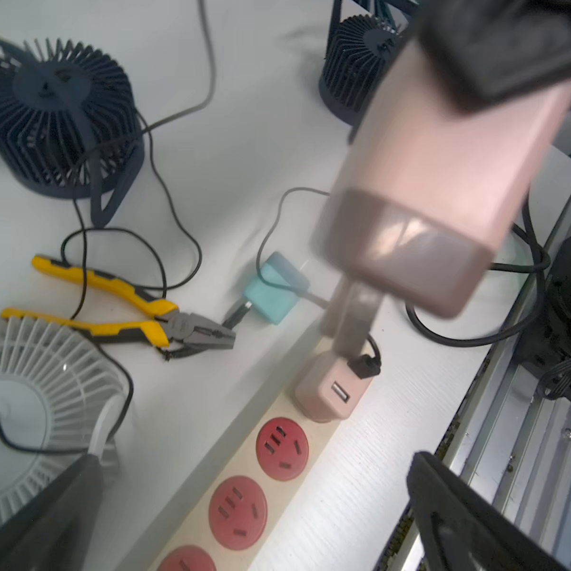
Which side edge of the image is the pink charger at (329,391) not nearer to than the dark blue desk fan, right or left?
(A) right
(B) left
B
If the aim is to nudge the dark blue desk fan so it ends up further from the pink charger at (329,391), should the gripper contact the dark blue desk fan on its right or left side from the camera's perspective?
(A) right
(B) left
A
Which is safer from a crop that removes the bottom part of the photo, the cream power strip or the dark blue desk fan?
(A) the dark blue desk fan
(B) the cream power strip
A
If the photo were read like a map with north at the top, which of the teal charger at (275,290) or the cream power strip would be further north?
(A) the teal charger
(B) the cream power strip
A
